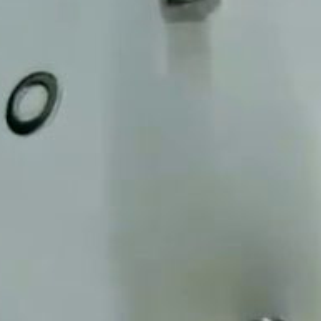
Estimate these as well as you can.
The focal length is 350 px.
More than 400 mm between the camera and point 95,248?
nope
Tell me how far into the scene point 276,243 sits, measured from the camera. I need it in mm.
132
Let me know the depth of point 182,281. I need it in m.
0.137
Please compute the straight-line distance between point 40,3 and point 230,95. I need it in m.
0.142
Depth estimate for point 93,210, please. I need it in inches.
6.1
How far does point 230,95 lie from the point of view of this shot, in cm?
15.5
